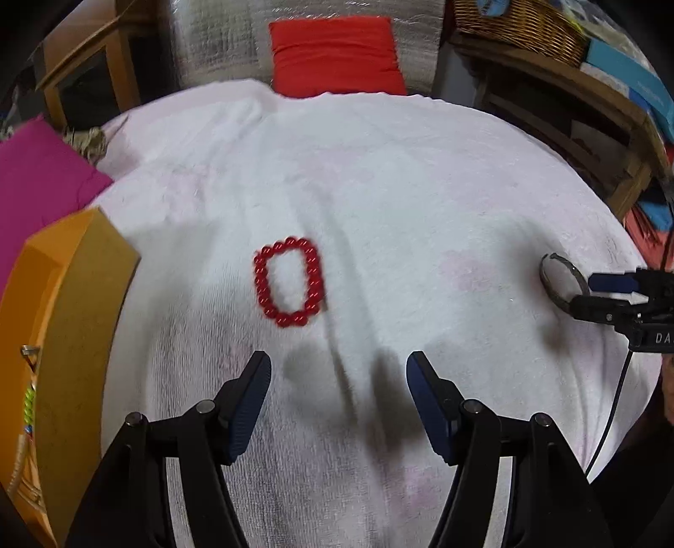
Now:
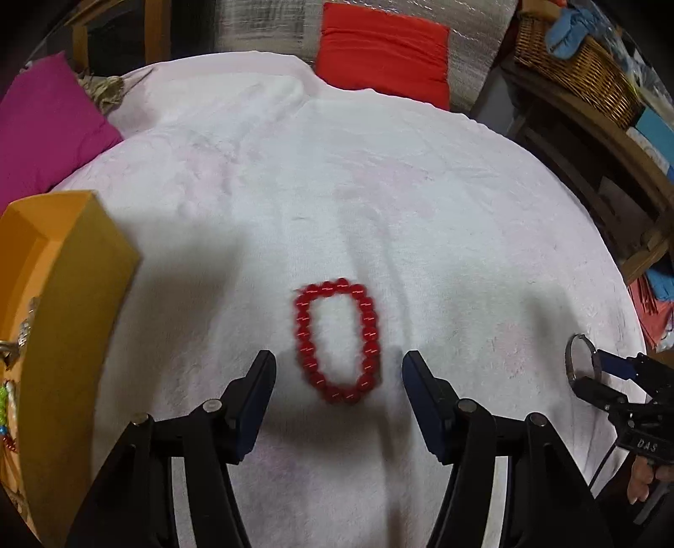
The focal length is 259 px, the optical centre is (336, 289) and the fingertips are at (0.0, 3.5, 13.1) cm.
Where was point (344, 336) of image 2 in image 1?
[294, 278]
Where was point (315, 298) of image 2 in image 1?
[271, 256]
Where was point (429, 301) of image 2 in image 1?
[370, 241]
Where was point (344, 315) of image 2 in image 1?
[294, 263]
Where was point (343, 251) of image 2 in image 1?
[294, 220]
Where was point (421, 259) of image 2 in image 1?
[362, 212]
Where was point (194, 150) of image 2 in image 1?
[174, 175]
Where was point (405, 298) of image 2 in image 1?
[346, 242]
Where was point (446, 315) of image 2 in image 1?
[388, 250]
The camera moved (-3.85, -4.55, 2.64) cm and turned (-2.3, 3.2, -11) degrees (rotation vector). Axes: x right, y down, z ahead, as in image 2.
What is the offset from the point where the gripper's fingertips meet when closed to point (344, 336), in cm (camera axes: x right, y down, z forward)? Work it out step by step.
In image 1: (294, 278)
Lens distortion: small
With the camera's turn undone = (294, 278) rotated by (2.3, -3.2, 11) degrees = (283, 258)
Shift in y = 258 − 336 = -78 px
Pixels from centre = 258 − 289 = -31 px
Depth = (focal length × move down − pixels from centre × move ahead) / shift = (259 × (-4.55) − (-31) × 2.64) / (-78) = (-1178.45 − (-81.84)) / (-78) = -1096.61 / (-78) = 14.1 cm
Right of the camera = (x − centre x) × depth / focal length = (344 − 336) × 14.1 / 259 = 0.4 cm
Down from the camera = (y − centre y) × depth / focal length = (336 − 289) × 14.1 / 259 = 2.6 cm
Offset = (right, down, depth) − fingertips = (0.4, 2.6, 14.1) − (0.0, 3.5, 13.1) = (0.4, -0.9, 1.0) cm
Between the fingers? maybe
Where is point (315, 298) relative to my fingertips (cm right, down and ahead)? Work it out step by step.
In image 1: (271, 256)
Lens distortion: small
With the camera's turn undone = (271, 256) rotated by (2.3, -3.2, 11) degrees = (264, 231)
Shift in y = 231 − 298 = -67 px
Pixels from centre = 231 − 289 = -58 px
Depth = (focal length × move down − pixels from centre × move ahead) / shift = (259 × (-4.55) − (-58) × 2.64) / (-67) = (-1178.45 − (-153.12)) / (-67) = -1025.33 / (-67) = 15.3 cm
Right of the camera = (x − centre x) × depth / focal length = (315 − 336) × 15.3 / 259 = -1.2 cm
Down from the camera = (y − centre y) × depth / focal length = (298 − 289) × 15.3 / 259 = 0.5 cm
Offset = (right, down, depth) − fingertips = (-1.2, 0.5, 15.3) − (0.0, 3.5, 13.1) = (-1.2, -3.0, 2.2) cm
Between the fingers? no
